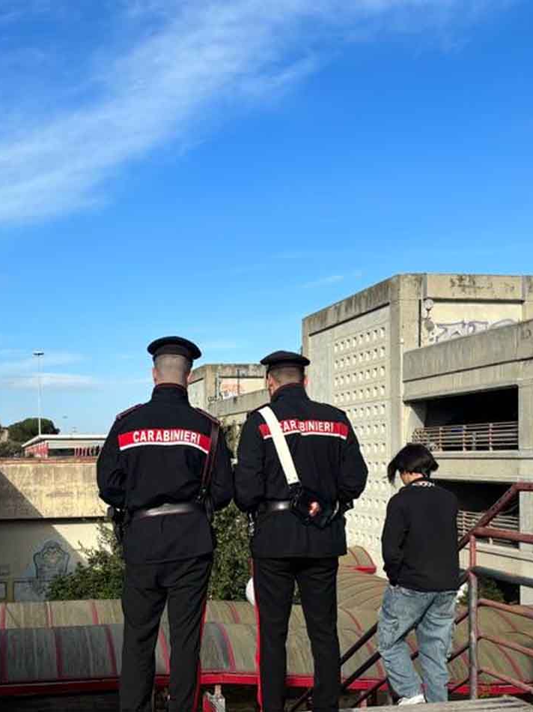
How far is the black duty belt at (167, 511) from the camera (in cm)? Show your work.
Endpoints: (132, 514), (202, 505)
Actual size ≈ 34.5 cm
Size in pixels = sqrt((202 - 132)^2 + (514 - 505)^2) = 71 px
Focal length ≈ 900 px
Depth = focal length * actual size / size in pixels = 900 * 34.5 / 71 = 437.3 cm
